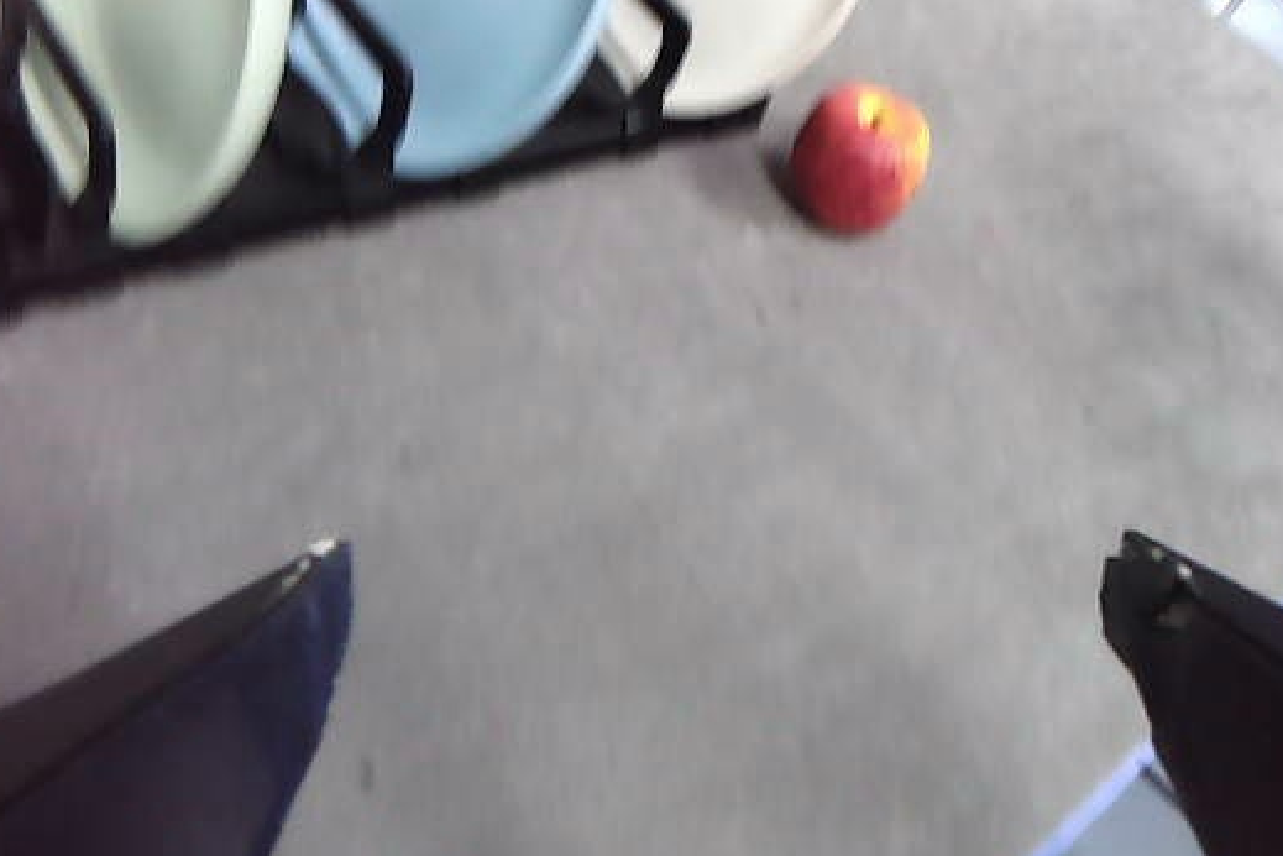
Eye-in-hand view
- What would you say the width of the apple at pixel (861,149) is in centimetres? Reply in plain English.
- 6.7 cm, roughly.
